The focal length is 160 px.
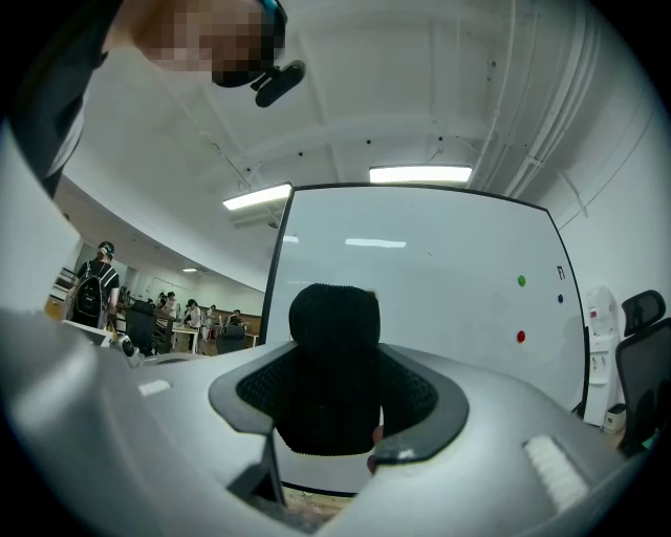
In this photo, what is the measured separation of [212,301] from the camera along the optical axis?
13.948 feet

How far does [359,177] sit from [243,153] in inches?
82.60

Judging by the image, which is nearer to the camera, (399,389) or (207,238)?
(399,389)

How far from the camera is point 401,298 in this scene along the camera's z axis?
0.34 m

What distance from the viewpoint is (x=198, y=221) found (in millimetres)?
2862

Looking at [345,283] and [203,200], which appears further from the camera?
[203,200]

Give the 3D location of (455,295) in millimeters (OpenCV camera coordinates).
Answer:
(287, 72, 327)

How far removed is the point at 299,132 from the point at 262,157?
830mm

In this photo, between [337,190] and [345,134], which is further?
[345,134]

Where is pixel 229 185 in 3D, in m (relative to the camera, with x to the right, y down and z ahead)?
(-2.216, -1.650, 2.683)

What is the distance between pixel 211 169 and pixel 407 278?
3.72 meters

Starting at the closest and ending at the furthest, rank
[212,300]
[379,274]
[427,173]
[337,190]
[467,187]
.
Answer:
[379,274] → [337,190] → [427,173] → [467,187] → [212,300]

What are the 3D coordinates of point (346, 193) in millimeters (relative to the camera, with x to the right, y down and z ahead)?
(31, -233, 488)

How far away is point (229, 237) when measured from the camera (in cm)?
374.4

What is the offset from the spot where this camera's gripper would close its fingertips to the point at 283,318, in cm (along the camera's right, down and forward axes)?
(-12.0, 7.3, 24.8)

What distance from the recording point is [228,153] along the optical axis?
2.14m

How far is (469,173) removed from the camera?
4.492ft

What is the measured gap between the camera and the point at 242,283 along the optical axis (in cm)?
428.8

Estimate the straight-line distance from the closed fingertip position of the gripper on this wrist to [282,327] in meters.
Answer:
0.28

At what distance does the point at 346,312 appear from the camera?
0.10 meters

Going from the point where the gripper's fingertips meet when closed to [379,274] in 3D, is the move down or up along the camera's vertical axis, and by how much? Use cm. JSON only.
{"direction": "up", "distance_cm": 3.2}

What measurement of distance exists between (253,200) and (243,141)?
1088mm

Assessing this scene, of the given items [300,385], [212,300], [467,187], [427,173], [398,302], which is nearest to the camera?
[300,385]

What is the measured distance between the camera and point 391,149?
6.728 feet

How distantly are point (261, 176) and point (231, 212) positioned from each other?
58.11 inches

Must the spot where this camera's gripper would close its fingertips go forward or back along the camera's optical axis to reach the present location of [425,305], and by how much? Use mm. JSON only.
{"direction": "forward", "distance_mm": 222}

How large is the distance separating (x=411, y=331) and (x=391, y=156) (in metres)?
2.74
